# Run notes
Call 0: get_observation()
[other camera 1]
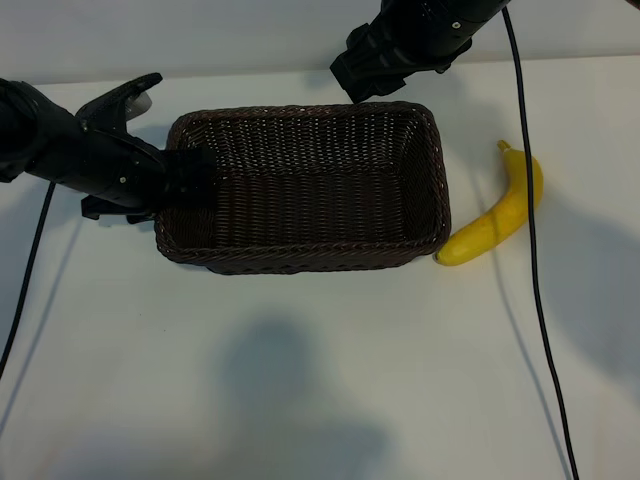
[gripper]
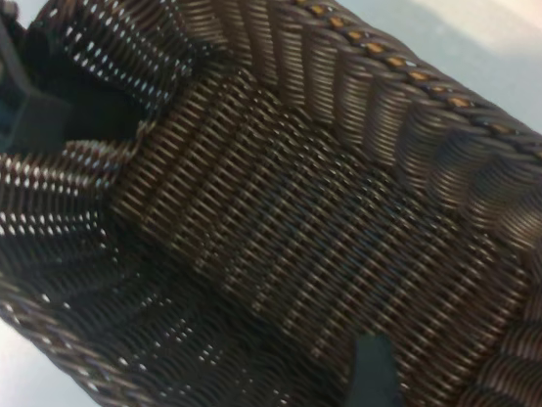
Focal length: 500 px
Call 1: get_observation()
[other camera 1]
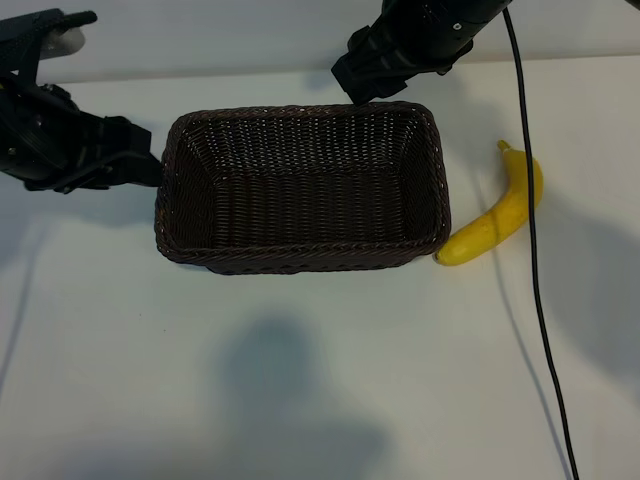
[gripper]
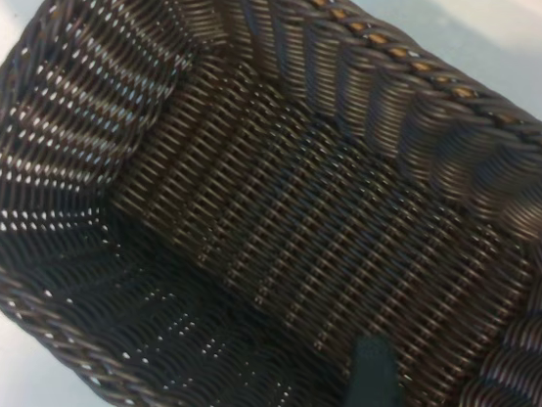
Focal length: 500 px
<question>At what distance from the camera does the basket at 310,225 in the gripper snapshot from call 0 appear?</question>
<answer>approx. 28.2 centimetres</answer>
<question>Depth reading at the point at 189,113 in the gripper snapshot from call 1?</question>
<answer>approx. 30.1 centimetres</answer>
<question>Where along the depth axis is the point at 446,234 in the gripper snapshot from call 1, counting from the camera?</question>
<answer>approx. 27.1 centimetres</answer>
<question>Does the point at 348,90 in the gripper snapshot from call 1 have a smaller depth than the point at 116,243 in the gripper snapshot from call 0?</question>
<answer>yes</answer>
